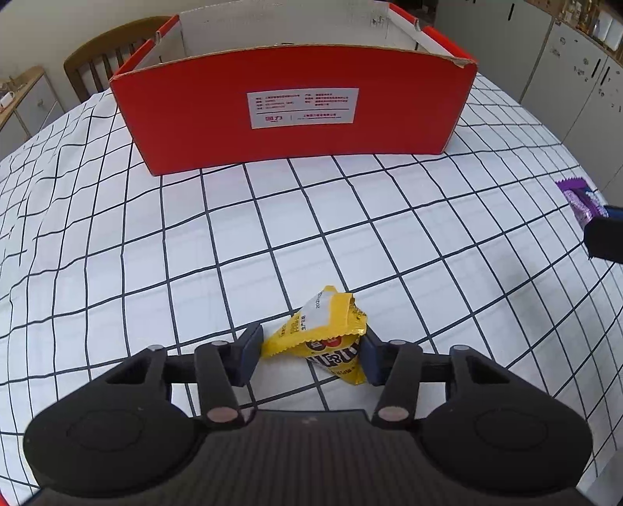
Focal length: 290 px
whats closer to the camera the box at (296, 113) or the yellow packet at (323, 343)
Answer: The yellow packet.
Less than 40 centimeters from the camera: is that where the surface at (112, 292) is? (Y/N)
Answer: Y.
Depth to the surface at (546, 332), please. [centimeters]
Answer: 16.7 centimeters.
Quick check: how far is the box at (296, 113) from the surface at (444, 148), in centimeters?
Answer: 14.9 centimeters.
